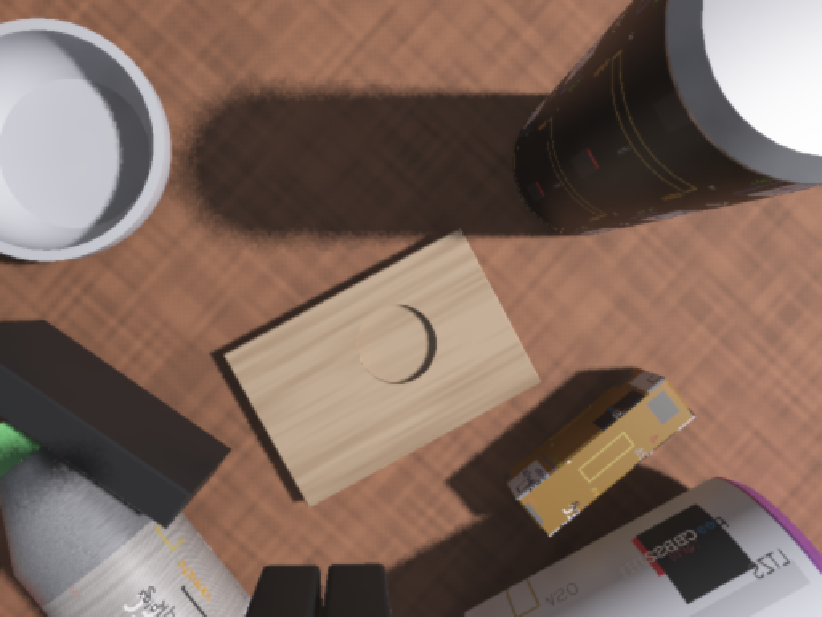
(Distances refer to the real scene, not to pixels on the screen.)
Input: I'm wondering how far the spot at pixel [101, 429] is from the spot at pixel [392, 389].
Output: 9.6 centimetres
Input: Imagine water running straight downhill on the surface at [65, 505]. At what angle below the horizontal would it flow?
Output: 35 degrees
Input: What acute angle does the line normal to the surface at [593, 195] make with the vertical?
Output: 90 degrees
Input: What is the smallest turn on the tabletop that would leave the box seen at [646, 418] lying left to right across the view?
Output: 39 degrees
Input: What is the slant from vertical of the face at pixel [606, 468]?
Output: 90 degrees
